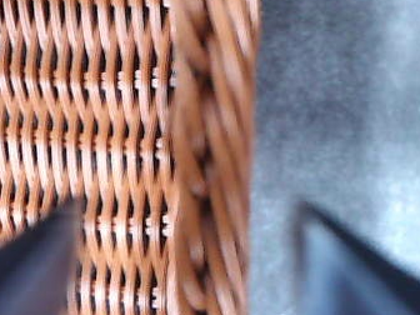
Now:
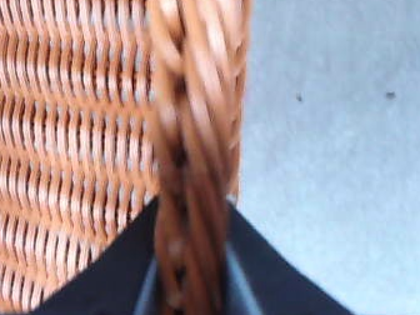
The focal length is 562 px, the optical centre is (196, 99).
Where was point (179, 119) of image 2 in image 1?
moved
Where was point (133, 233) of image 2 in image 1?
on the gripper
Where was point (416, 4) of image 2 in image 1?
out of view
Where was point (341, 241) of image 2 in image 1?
out of view
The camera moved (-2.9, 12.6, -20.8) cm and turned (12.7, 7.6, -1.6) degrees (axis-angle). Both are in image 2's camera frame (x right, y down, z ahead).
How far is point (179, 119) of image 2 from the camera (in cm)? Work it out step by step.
Same point in image 1: it moved, so can't triangulate
Depth by eye ≈ 9.7 cm
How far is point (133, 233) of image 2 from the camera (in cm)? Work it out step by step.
Same point in image 1: it moves with the camera, so can't triangulate
Depth by eye ≈ 10.6 cm
